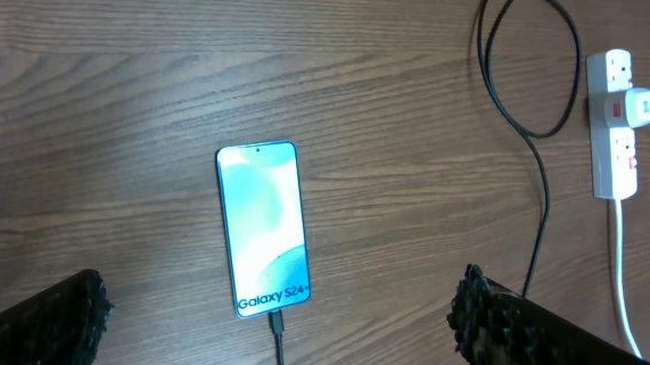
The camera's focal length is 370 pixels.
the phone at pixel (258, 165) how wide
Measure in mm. Close to 74 mm.
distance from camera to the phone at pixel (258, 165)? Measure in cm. 33.8 cm, roughly.
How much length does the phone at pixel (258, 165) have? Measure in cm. Around 15.7 cm long.
